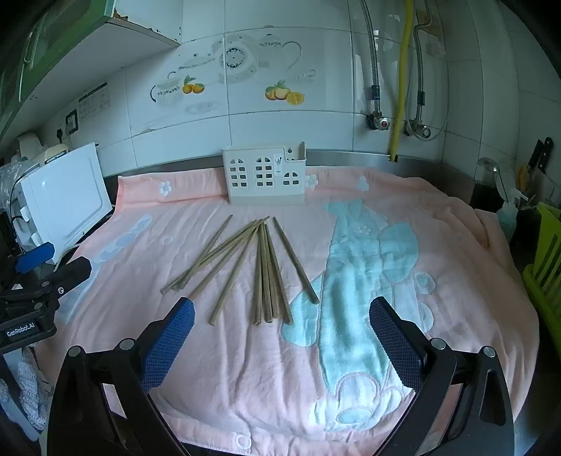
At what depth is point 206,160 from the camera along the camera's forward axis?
0.542 metres

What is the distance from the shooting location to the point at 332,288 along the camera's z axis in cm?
28.6

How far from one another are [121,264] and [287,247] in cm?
32.8

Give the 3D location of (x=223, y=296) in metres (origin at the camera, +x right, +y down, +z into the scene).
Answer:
(-0.076, 0.079, 0.279)

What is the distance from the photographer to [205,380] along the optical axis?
181 mm

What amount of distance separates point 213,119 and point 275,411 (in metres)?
0.616

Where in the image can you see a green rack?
(547,267)

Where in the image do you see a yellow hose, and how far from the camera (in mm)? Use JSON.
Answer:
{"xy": [401, 77], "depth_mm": 366}

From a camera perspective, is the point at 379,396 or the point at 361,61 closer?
the point at 379,396

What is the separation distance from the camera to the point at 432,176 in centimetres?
53.0

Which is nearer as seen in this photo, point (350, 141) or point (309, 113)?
point (309, 113)

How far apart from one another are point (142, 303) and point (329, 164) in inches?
20.67

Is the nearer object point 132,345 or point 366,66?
point 132,345

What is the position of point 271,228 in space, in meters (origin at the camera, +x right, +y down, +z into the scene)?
(-0.016, -0.020, 0.430)

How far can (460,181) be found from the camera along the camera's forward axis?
43.7 cm

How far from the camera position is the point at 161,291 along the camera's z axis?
0.945ft

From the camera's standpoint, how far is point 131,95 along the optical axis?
42.5cm

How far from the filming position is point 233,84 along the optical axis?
44.3 cm

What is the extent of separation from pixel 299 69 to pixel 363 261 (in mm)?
478
